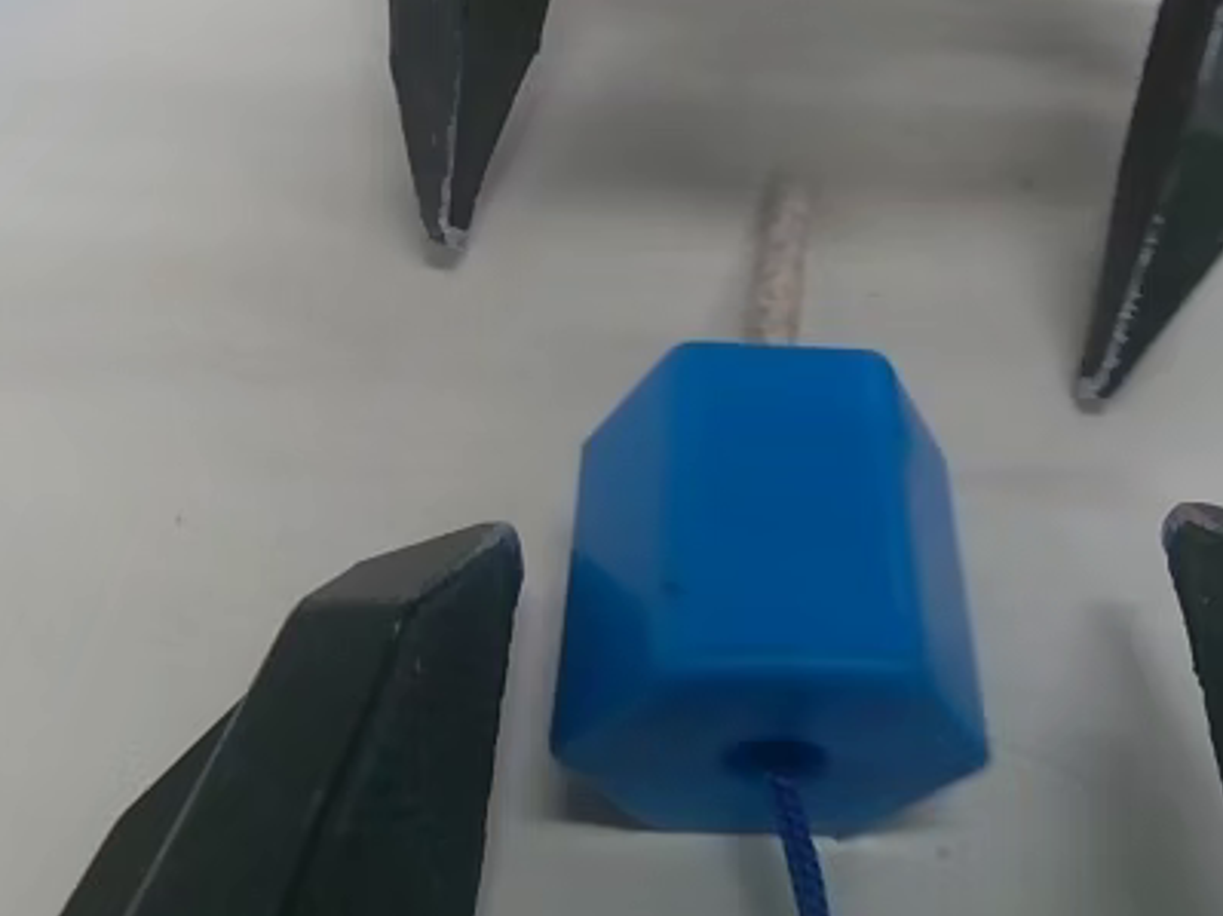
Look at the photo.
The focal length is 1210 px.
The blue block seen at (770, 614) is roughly 3.0 centimeters across.
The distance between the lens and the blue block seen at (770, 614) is 8.4 centimeters.
